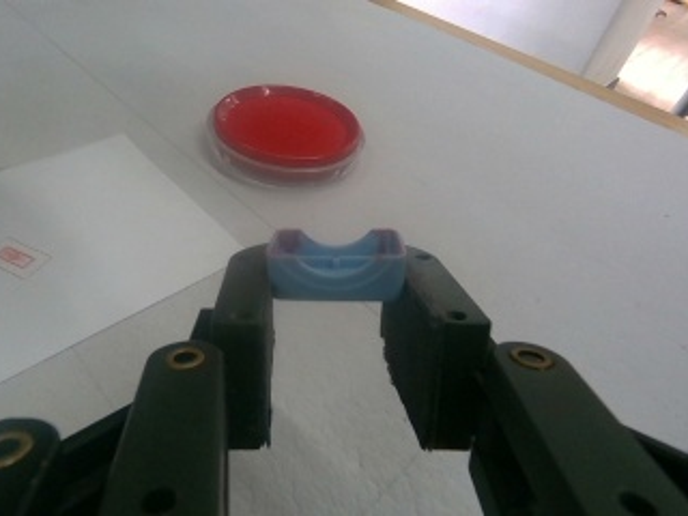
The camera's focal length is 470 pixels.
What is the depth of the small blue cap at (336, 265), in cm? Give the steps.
Physical size ≈ 2.3 cm
Edges: (267, 265), (405, 265)
Size in pixels = 405 - 267 = 138 px
Depth = focal length × physical size / size in pixels = 470 × 2.3 / 138 = 7.8 cm
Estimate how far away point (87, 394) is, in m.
0.138
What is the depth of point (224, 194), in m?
0.213
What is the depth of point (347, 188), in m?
0.228
